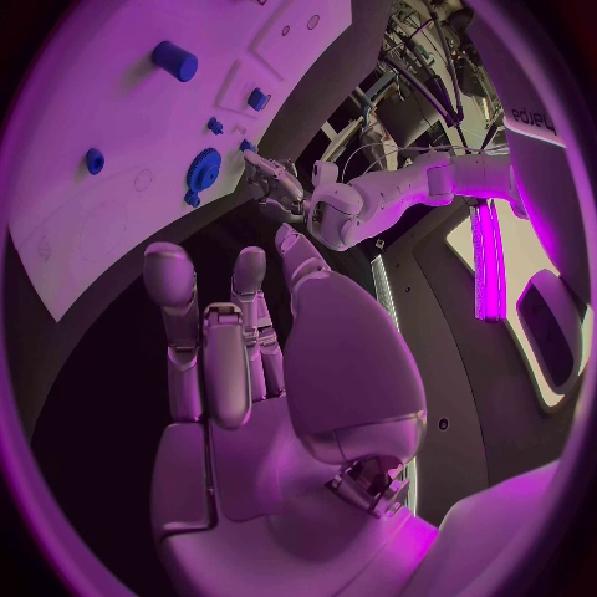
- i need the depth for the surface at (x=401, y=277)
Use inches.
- About 76.4 inches
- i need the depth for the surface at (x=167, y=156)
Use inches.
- About 5.1 inches
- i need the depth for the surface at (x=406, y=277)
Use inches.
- About 73.4 inches
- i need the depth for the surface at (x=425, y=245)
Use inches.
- About 72.0 inches
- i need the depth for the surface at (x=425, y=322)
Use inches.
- About 54.0 inches
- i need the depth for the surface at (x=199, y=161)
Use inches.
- About 7.0 inches
